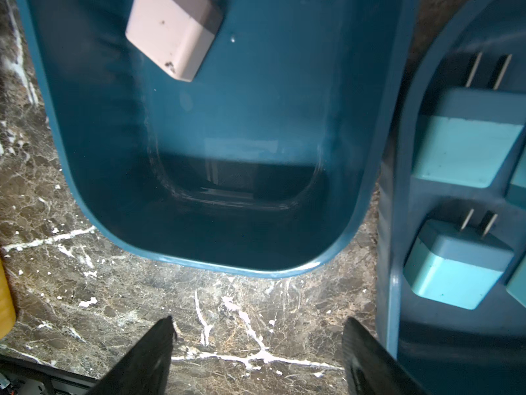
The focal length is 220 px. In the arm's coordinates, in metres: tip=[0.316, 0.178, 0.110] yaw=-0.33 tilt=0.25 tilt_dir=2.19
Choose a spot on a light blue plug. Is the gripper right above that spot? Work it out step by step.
Light blue plug: pixel (466, 137)
Spot straight below the gripper: (279, 228)
Offset right in the image ≈ 0.098 m
Offset up in the image ≈ 0.072 m
Image right, in the arm's axes = (cos(yaw), sin(yaw)) = (cos(-0.33), sin(-0.33)) = (0.946, -0.324)
Image up, in the arm's axes = (-sin(yaw), cos(yaw)) = (0.324, 0.946)
Move = offset right × image right + offset up × image up = 0.098 × (0.946, -0.324) + 0.072 × (0.324, 0.946) = (0.116, 0.036) m
Target = tip + move = (0.316, 0.178) + (0.116, 0.036) = (0.432, 0.214) m
Distance to move = √(0.116² + 0.036²) = 0.121 m
Lined up (within 0.02 m)? 0.121 ≥ 0.02, so no
